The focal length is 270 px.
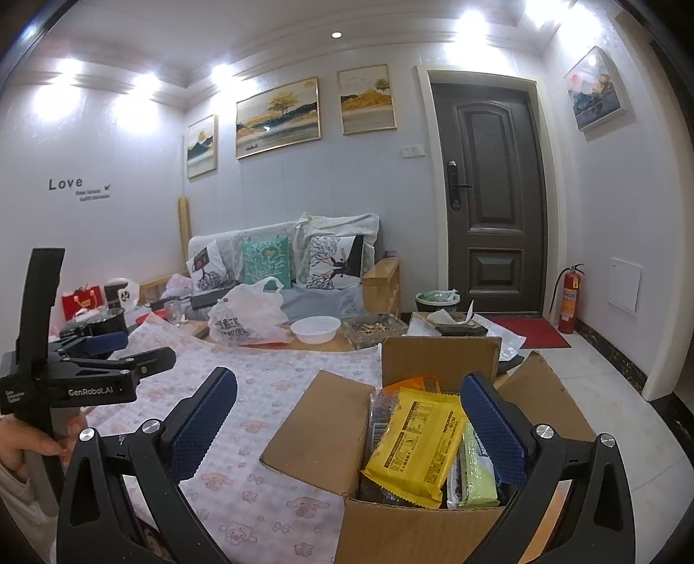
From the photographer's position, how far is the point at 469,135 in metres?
1.675

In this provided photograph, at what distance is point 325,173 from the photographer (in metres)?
1.837

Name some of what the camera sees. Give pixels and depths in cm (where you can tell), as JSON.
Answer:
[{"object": "light green pack", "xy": [477, 473], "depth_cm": 15.6}, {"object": "open cardboard box", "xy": [417, 529]}, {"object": "yellow packet", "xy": [412, 451], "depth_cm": 18.8}]

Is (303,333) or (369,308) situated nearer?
(303,333)

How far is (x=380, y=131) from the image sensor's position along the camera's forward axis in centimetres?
166.3

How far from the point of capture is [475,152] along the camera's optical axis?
170.8 cm

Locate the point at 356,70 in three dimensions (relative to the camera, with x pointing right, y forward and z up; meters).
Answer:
(0.084, 1.529, 1.754)

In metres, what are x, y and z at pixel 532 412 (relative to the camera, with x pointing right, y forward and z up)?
(0.169, 0.179, -0.106)

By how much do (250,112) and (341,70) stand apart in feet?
2.831

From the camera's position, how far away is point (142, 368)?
0.143 m

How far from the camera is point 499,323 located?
6.046ft

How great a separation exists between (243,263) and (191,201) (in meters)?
1.027

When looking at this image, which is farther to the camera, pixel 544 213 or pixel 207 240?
pixel 207 240

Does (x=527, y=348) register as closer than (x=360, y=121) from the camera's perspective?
Yes

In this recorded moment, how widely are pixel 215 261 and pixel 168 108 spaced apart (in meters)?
1.766

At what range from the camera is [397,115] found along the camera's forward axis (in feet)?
5.241

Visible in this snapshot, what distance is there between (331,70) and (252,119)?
2.600ft

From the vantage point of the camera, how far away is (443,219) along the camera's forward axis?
1723 millimetres
